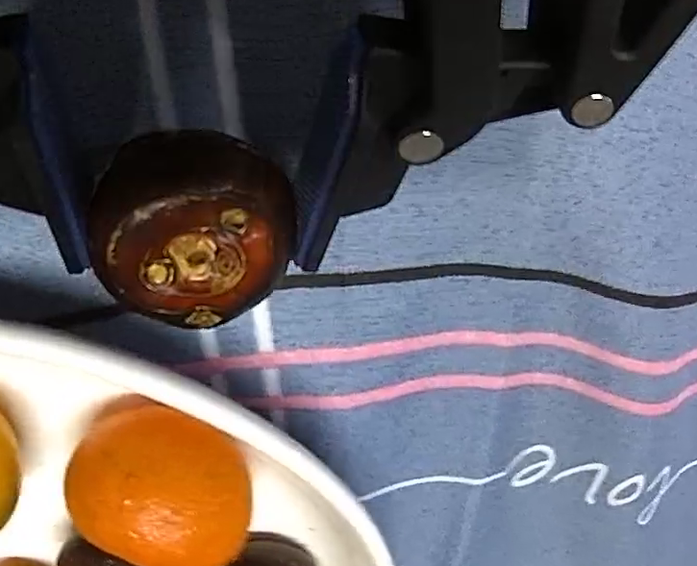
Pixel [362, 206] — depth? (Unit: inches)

4.1in

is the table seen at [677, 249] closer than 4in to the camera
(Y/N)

N

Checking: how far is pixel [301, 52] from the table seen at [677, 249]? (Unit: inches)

4.3in

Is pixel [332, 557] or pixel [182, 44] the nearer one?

pixel [182, 44]

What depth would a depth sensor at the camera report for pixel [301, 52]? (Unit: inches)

4.5in

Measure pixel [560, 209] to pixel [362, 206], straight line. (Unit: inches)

2.3in

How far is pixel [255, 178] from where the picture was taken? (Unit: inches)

4.2in

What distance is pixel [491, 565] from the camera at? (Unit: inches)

8.0in

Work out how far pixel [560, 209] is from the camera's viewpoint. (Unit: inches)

5.4in

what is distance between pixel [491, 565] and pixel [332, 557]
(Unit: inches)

3.0in

